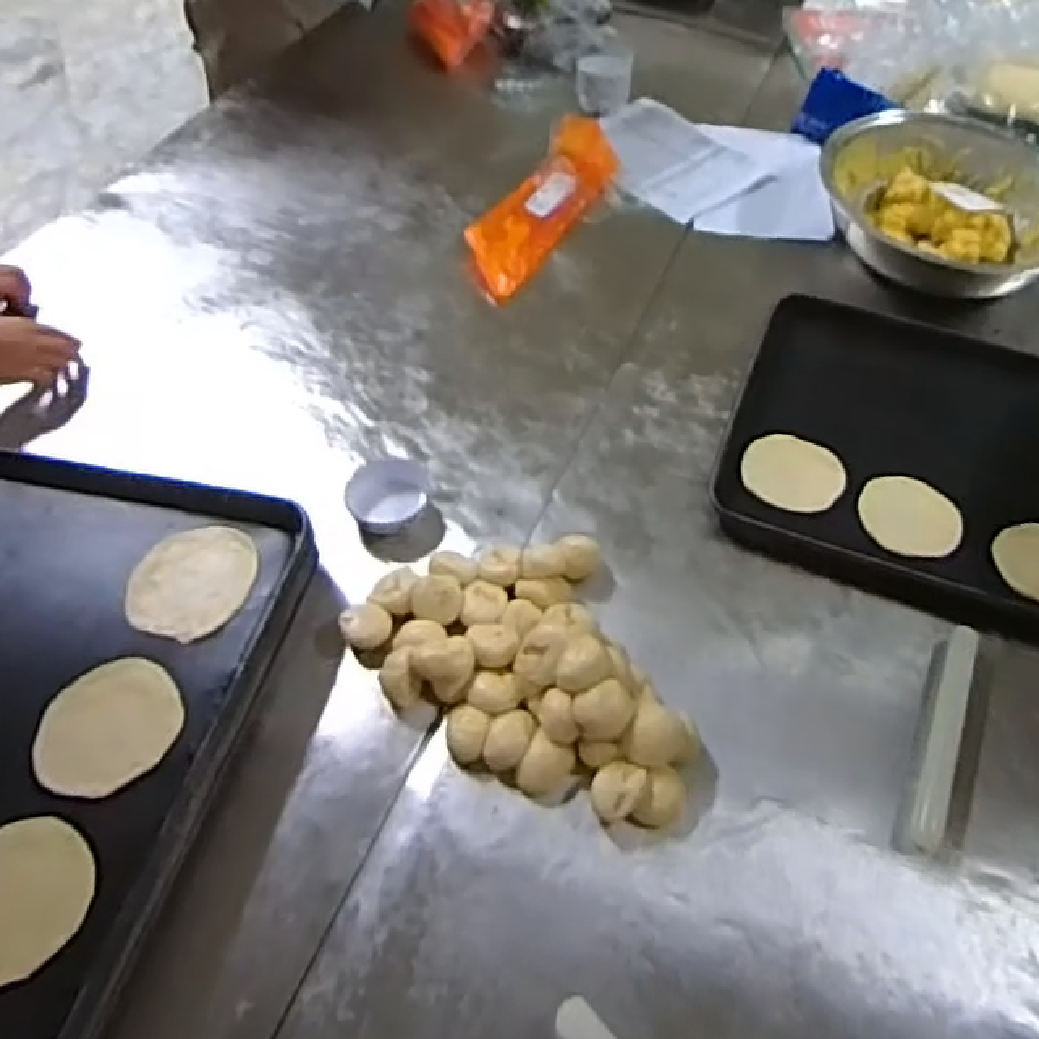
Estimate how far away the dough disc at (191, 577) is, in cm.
86.3
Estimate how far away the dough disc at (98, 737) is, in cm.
76.7
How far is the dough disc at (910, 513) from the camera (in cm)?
104.7
